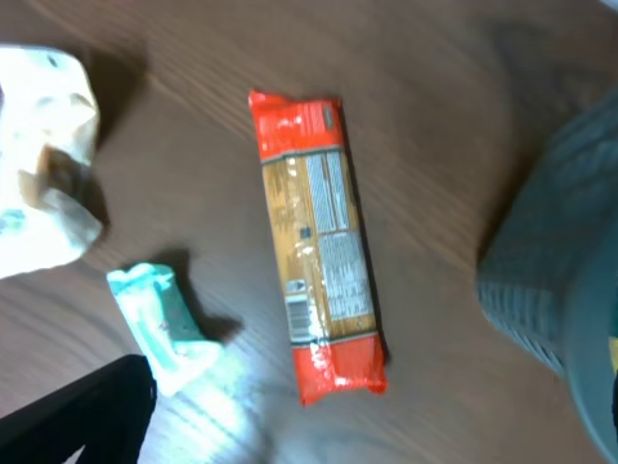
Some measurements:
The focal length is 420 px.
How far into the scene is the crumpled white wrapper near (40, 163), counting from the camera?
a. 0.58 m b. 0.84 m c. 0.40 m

c. 0.40 m

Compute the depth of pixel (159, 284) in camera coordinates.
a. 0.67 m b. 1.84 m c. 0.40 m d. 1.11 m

c. 0.40 m

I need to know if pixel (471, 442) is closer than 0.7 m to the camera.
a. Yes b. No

a. Yes

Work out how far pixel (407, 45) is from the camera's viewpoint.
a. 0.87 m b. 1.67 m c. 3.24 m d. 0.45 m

d. 0.45 m

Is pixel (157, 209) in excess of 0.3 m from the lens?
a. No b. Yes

b. Yes

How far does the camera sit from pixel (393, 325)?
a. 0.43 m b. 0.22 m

a. 0.43 m

